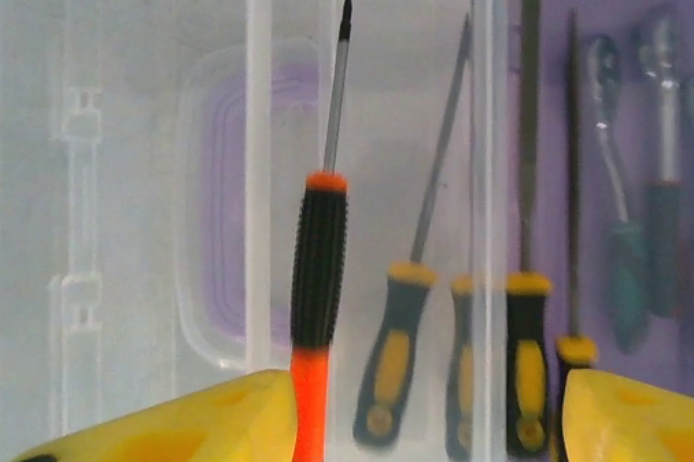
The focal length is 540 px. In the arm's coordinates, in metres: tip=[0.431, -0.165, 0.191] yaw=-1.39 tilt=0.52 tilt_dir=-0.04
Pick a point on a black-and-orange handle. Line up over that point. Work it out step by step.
Black-and-orange handle: at (320, 305)
Where the gripper would land: (398, 318)
Gap right in the picture ≈ -0.023 m
Gap up in the picture ≈ 0.009 m
Picture right, in the arm's axes = (cos(yaw), sin(yaw)) = (cos(-1.39), sin(-1.39)) = (0.180, -0.984)
Picture up, in the arm's axes = (-sin(yaw), cos(yaw)) = (0.984, 0.180)
Move = gap right × picture right + gap up × picture up = -0.023 × (0.180, -0.984) + 0.009 × (0.984, 0.180) = (0.005, 0.024) m
Target = tip + move = (0.431, -0.165) + (0.005, 0.024) = (0.436, -0.141) m
Distance to move = √(0.005² + 0.024²) = 0.025 m
Lined up already (within 0.02 m)? 0.025 ≥ 0.02, so no
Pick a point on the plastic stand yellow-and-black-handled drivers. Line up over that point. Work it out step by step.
Plastic stand yellow-and-black-handled drivers: at (528, 346)
Where the gripper would land: (398, 318)
Gap right in the picture ≈ 0.042 m
Gap up in the picture ≈ -0.011 m
Picture right, in the arm's axes = (cos(yaw), sin(yaw)) = (cos(-1.39), sin(-1.39)) = (0.180, -0.984)
Picture up, in the arm's axes = (-sin(yaw), cos(yaw)) = (0.984, 0.180)
Move = gap right × picture right + gap up × picture up = 0.042 × (0.180, -0.984) + (-0.011) × (0.984, 0.180) = (-0.003, -0.043) m
Target = tip + move = (0.431, -0.165) + (-0.003, -0.043) = (0.428, -0.208) m
Distance to move = √((-0.003)² + (-0.043)²) = 0.043 m
Lined up already (within 0.02 m)? 0.043 ≥ 0.02, so no
